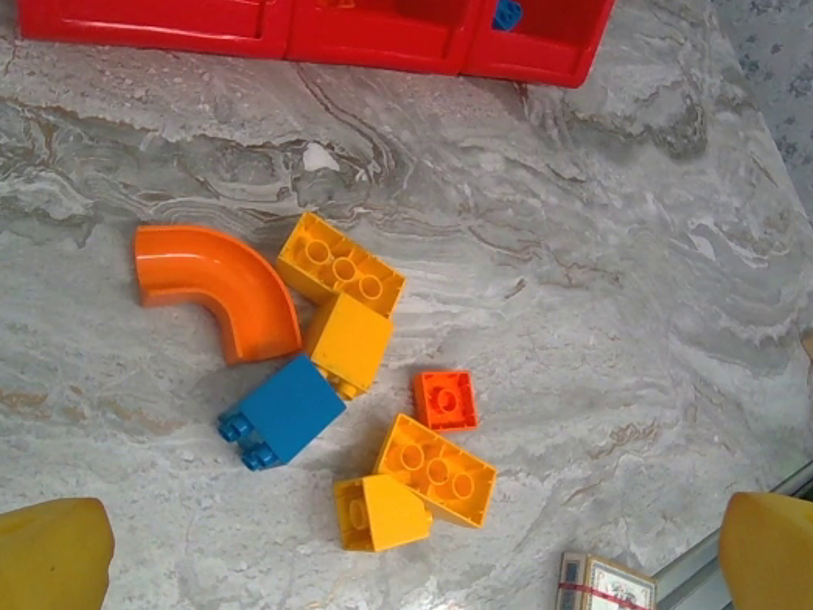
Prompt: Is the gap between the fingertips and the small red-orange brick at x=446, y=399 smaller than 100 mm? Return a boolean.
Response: false

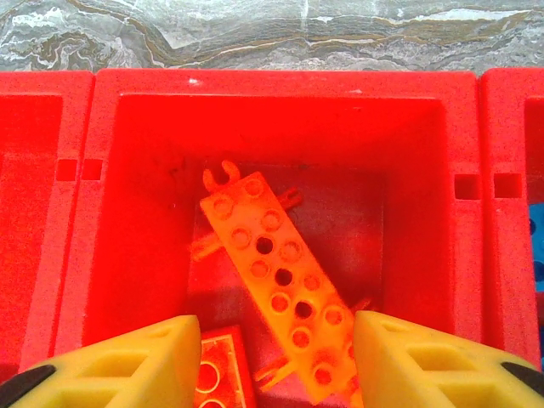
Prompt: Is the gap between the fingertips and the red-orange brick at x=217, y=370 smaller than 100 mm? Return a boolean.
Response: true

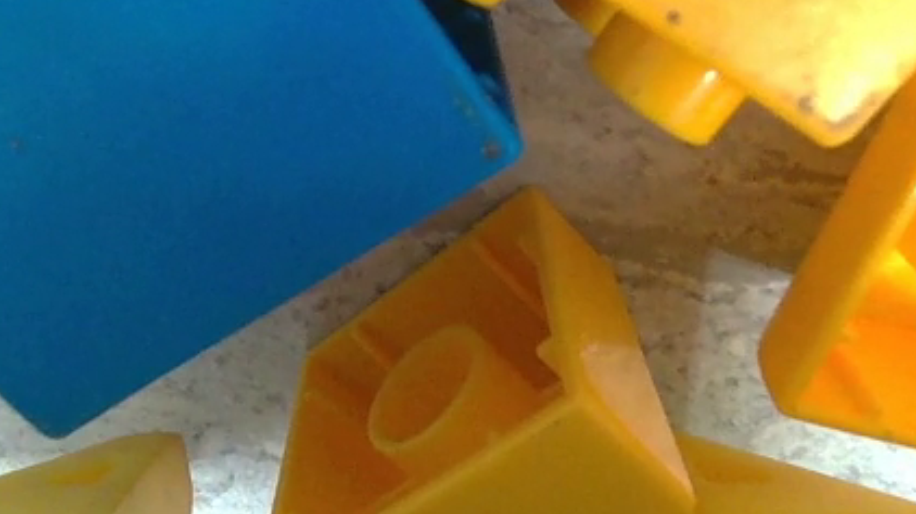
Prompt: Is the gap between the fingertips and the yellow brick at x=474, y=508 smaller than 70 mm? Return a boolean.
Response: true

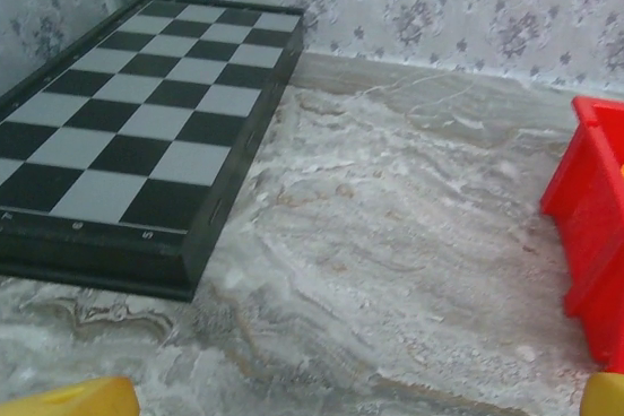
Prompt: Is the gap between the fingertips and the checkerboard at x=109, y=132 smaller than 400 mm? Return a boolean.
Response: true

